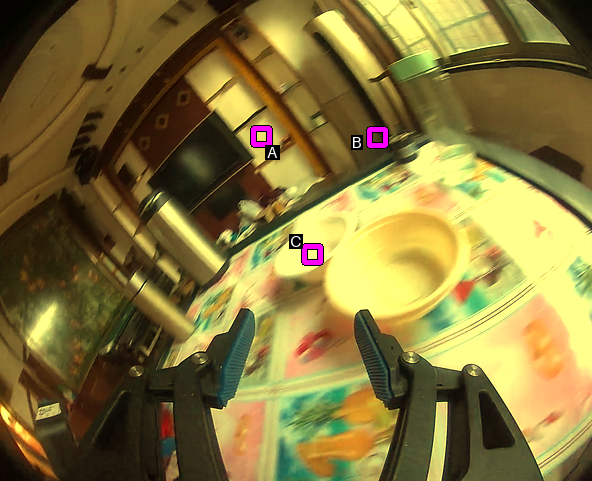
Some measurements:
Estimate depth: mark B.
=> 6.3 ft
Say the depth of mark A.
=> 7.0 ft
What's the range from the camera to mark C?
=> 1.2 ft
